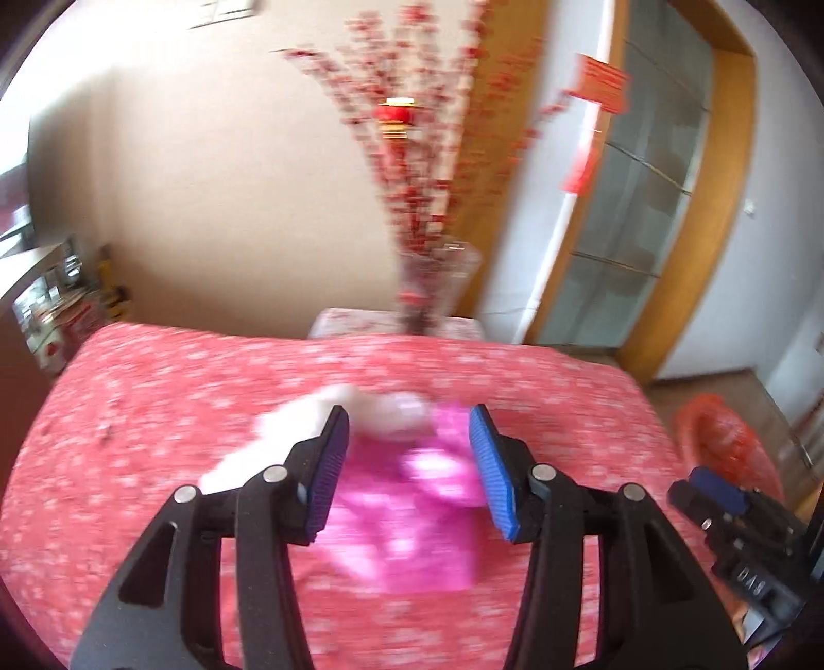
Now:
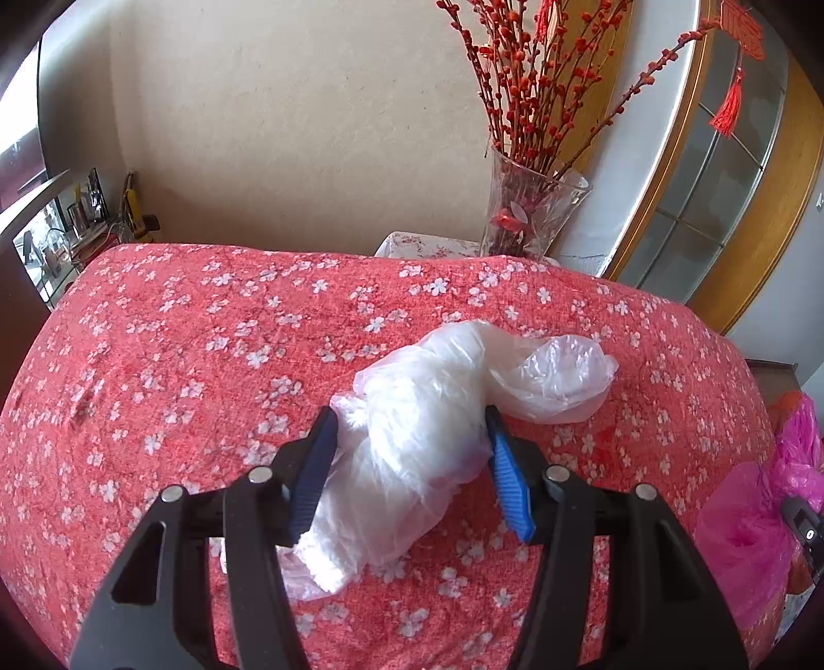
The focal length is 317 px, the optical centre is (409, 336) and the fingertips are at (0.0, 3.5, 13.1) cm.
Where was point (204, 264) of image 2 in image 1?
[185, 344]
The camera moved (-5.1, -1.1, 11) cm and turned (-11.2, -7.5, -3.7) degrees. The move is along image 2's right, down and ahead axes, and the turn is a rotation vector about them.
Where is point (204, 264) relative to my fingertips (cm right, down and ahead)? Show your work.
Match in image 1: (185, 344)
Lens distortion: too large to triangulate
Estimated depth ≈ 18.0 cm
Right of the camera ≈ -14.0 cm
Down from the camera ≈ -4.9 cm
From the fingertips = (right, down, depth) − fingertips = (-14.0, -4.9, 18.0) − (0.0, 3.5, 13.1) = (-14.0, -8.4, 4.9) cm
If I closed now, would that point be between the fingertips? no
